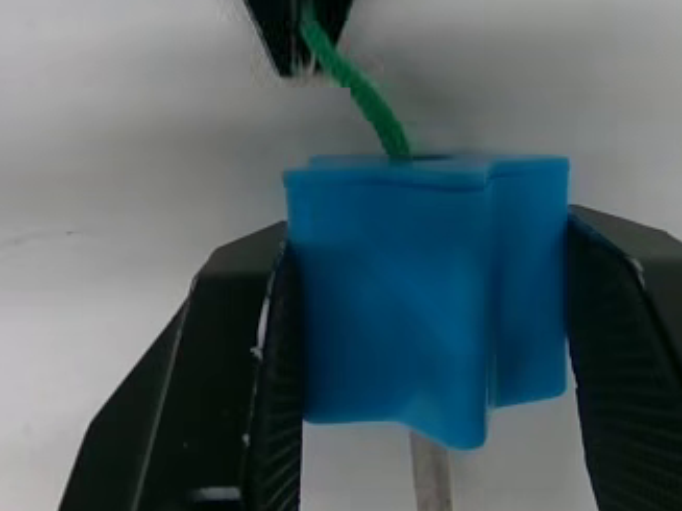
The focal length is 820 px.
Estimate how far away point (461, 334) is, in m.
0.085
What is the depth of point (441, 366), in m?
0.086
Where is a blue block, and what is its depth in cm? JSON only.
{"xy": [430, 259], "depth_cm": 8.6}
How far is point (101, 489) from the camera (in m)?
0.061
